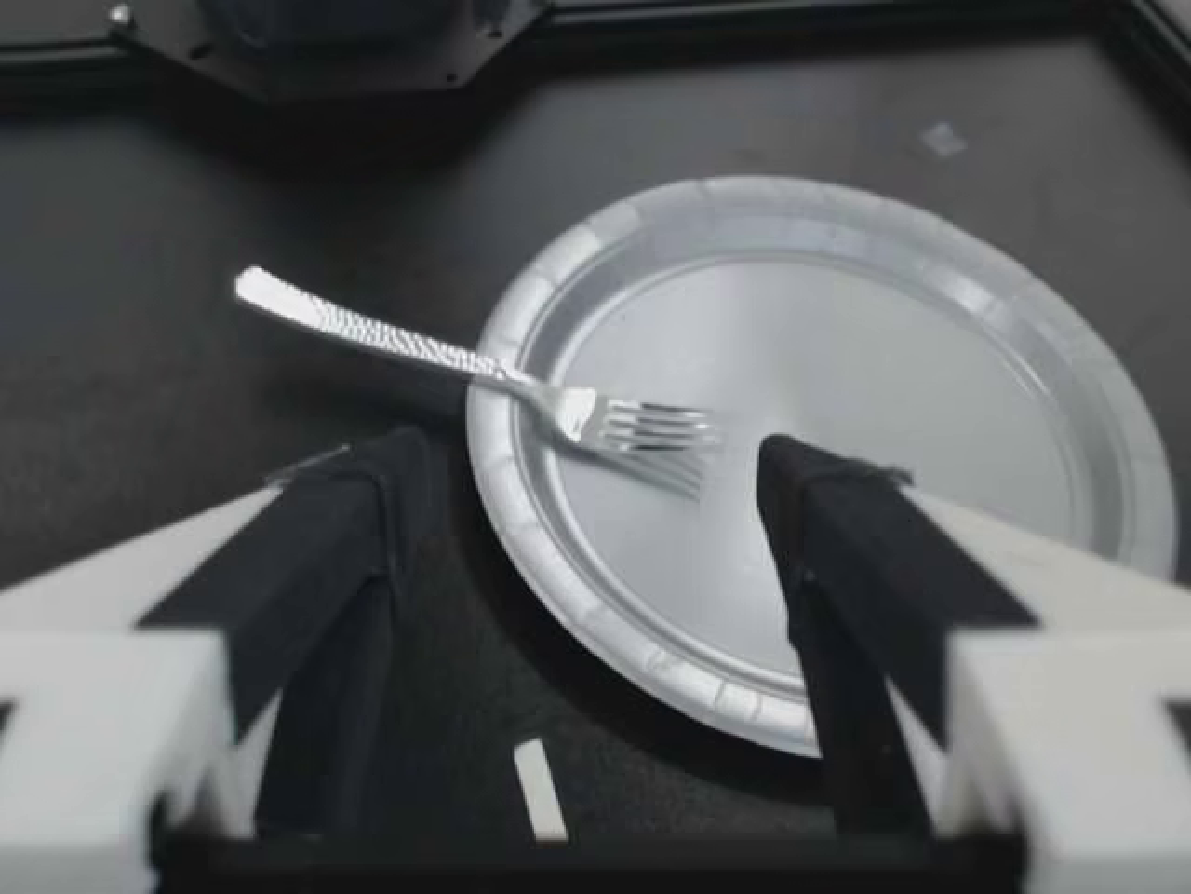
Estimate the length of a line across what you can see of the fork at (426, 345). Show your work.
Actual size ≈ 18.1 cm
Endpoints: (242, 274), (700, 452)
Size in the image = √((700 − 242)² + (452 − 274)²) = 491 px
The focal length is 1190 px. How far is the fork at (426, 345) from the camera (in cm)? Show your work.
Distance = focal length × actual size / size in the image = 1190 × 18.1 / 491 = 43.9 cm
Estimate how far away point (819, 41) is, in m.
0.61
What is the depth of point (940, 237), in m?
0.50
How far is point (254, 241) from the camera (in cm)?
48.0
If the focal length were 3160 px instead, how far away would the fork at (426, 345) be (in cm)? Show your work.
Distance = focal length × actual size / size in the image = 3160 × 18.1 / 491 = 116.5 cm
